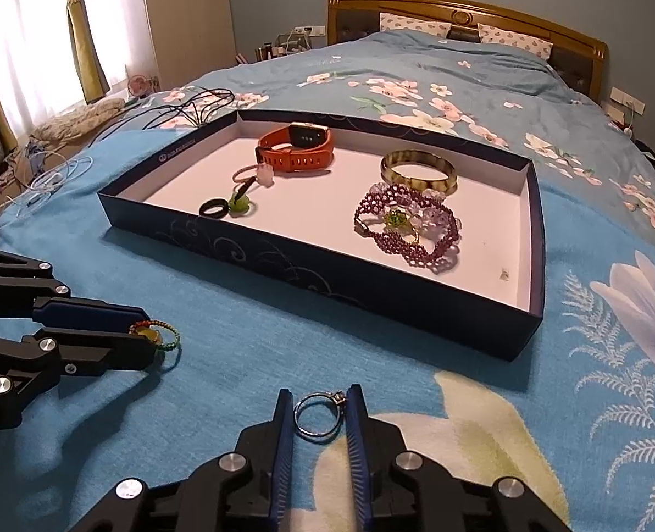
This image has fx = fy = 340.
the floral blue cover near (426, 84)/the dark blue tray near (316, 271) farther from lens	floral blue cover
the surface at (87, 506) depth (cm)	8.5
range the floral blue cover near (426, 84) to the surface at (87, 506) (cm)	96.4
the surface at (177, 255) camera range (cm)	20.0
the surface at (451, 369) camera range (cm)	13.5
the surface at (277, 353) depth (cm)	14.5
